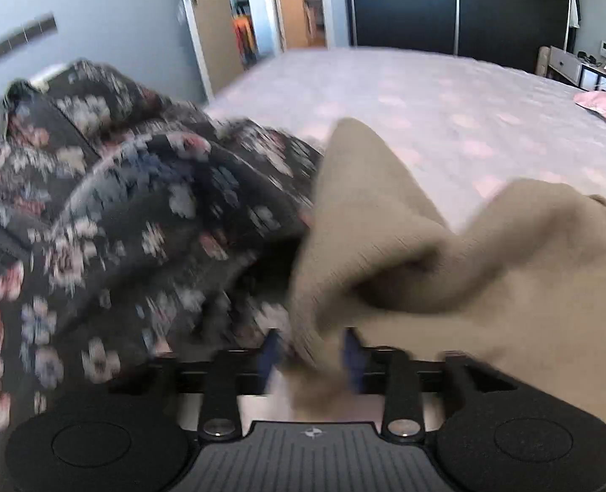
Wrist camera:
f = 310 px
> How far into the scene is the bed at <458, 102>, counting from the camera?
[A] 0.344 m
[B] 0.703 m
B
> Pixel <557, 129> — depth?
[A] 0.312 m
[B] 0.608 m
B
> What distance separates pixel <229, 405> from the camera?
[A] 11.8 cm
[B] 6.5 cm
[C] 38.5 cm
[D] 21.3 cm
B
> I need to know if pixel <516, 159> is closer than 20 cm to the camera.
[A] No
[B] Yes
A
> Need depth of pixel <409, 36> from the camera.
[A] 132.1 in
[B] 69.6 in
B
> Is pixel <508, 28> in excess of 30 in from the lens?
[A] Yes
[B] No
A
